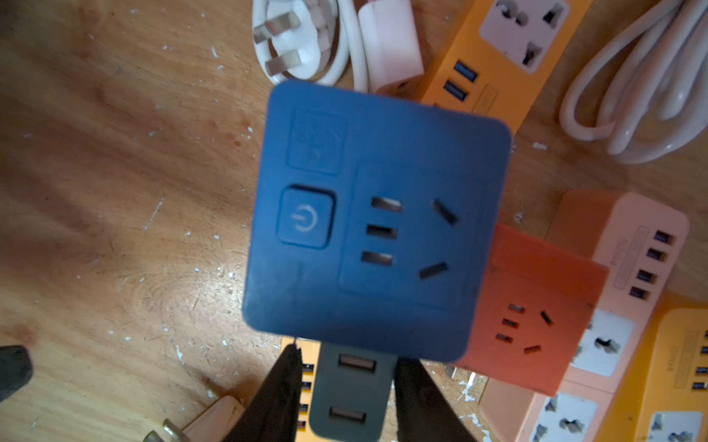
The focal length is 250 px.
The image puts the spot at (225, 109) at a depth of 5.6 inches.
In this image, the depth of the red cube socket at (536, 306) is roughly 4.2 inches.
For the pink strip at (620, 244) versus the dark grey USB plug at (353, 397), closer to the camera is the dark grey USB plug.
